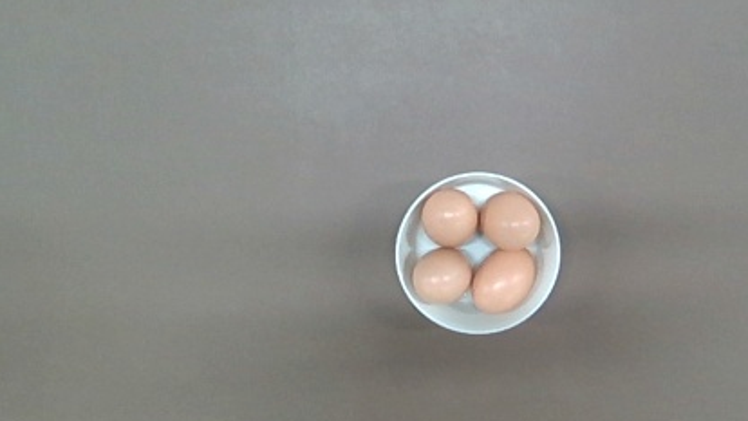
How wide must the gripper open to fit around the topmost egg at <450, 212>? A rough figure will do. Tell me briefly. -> That'd be about 0.04 m.
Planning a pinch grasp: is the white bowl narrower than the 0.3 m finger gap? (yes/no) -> yes
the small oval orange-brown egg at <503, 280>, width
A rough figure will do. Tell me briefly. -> Maybe 0.04 m.
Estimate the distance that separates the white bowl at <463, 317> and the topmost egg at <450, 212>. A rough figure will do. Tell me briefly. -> That's roughly 0.08 m.
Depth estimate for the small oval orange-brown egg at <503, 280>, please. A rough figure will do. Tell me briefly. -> Roughly 0.51 m.
